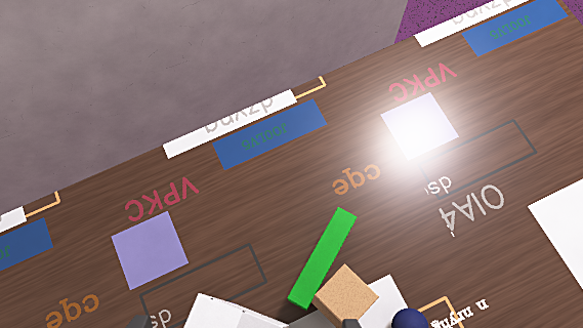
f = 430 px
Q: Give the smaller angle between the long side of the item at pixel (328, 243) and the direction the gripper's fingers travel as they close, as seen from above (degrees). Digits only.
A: 61
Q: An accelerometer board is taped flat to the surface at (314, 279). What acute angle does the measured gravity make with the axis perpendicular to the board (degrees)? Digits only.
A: 0
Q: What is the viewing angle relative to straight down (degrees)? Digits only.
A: 21
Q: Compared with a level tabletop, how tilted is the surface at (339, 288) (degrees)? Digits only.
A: 0
